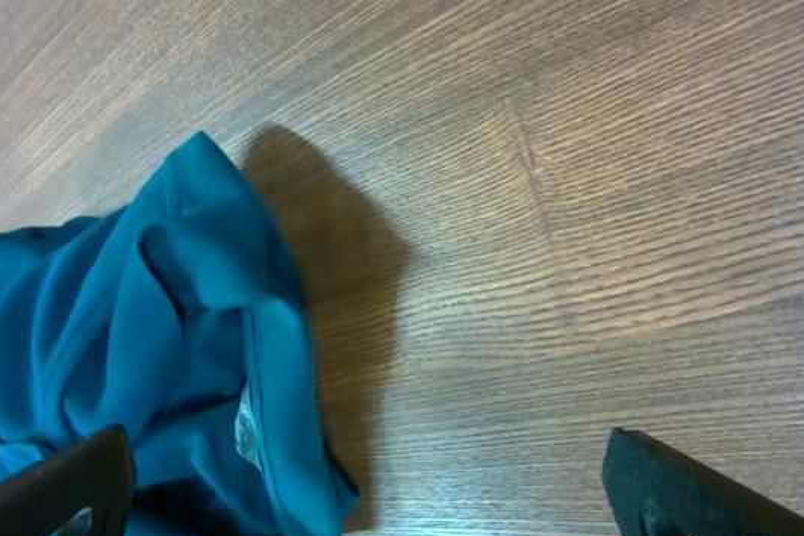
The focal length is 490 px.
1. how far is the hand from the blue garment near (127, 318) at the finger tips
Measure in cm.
About 16.0 cm
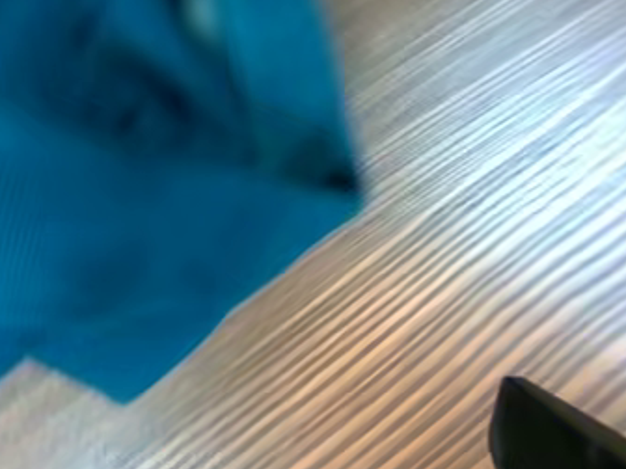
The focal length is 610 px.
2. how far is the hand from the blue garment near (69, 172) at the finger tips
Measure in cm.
About 11.2 cm
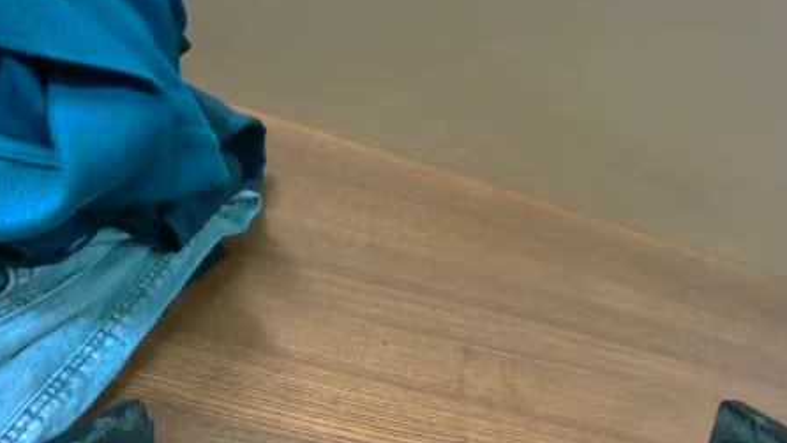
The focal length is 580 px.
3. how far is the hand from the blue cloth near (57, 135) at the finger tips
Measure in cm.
About 17.9 cm
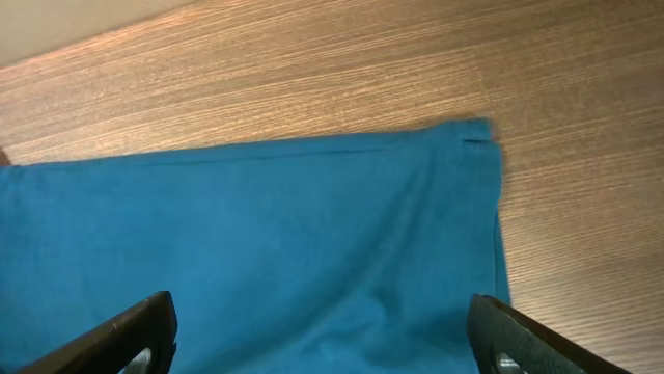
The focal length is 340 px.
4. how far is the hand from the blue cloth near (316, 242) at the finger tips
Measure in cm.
About 18.7 cm
